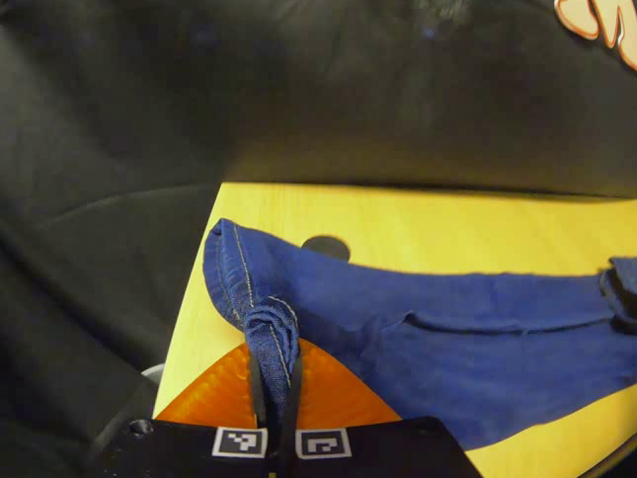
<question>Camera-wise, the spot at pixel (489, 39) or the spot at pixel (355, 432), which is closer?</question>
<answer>spot at pixel (355, 432)</answer>
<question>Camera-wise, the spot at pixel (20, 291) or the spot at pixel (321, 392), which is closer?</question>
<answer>spot at pixel (321, 392)</answer>
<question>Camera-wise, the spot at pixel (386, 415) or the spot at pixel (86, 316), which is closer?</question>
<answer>spot at pixel (386, 415)</answer>
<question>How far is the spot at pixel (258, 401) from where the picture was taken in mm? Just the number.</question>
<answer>89</answer>
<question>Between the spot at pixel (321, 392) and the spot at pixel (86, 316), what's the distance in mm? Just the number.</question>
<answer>550</answer>
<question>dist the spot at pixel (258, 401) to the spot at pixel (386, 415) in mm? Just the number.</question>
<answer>41</answer>
